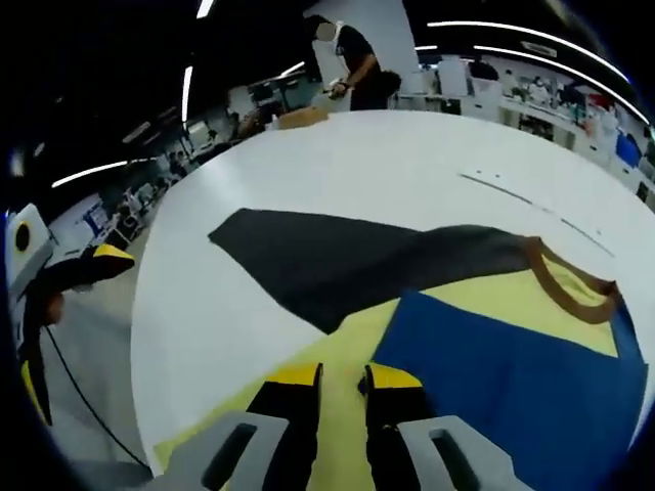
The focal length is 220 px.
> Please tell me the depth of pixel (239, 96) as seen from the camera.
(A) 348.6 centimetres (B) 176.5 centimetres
A
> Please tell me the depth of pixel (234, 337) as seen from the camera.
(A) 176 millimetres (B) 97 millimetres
A
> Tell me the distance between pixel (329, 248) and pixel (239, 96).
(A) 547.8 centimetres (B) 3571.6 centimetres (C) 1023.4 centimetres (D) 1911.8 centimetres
A
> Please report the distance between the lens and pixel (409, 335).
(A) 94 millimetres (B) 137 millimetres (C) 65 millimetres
B
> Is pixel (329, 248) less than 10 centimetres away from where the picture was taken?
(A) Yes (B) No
B
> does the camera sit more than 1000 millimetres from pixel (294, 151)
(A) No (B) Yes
A
